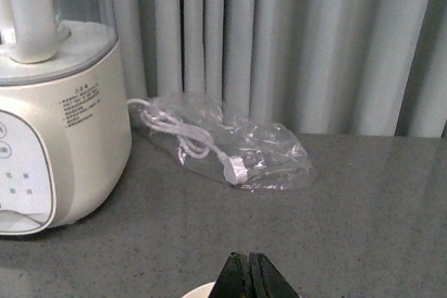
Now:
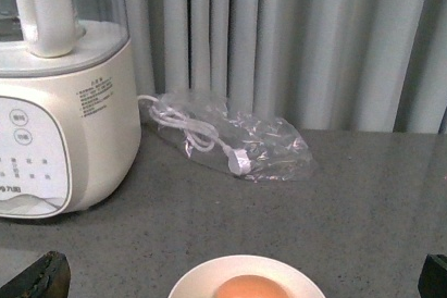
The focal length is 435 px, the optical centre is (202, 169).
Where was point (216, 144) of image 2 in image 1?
[211, 150]
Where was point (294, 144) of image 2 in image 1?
[292, 151]
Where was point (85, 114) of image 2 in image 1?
[69, 124]
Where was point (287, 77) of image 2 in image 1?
[285, 79]
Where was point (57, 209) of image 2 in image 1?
[40, 225]
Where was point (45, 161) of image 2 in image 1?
[26, 175]
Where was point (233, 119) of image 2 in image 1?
[228, 125]
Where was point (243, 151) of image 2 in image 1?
[239, 159]
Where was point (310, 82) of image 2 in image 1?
[309, 84]
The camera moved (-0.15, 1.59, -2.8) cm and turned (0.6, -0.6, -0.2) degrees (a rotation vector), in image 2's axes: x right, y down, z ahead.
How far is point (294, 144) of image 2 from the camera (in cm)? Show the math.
Same point in image 1: (292, 151)
Lens distortion: small
Without the rotation = (292, 151) rotated by (-0.6, 0.6, 0.2) degrees = (297, 156)
Parallax in y = 156 - 144 = 12 px
Pixels from centre = 156 - 169 = -13 px
Depth = (focal length * move down - pixels from centre * move ahead) / parallax = (435 * 1.59 - (-13) * (-2.8)) / 12 = (691.65 - 36.4) / 12 = 655.25 / 12 = 54.6 cm
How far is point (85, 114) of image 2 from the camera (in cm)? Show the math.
Same point in image 1: (69, 124)
Lens distortion: small
Without the rotation = (69, 124) rotated by (-0.6, 0.6, 0.2) degrees = (74, 128)
Parallax in y = 128 - 114 = 14 px
Pixels from centre = 128 - 169 = -41 px
Depth = (focal length * move down - pixels from centre * move ahead) / parallax = (435 * 1.59 - (-41) * (-2.8)) / 14 = (691.65 - 114.8) / 14 = 576.85 / 14 = 41.2 cm
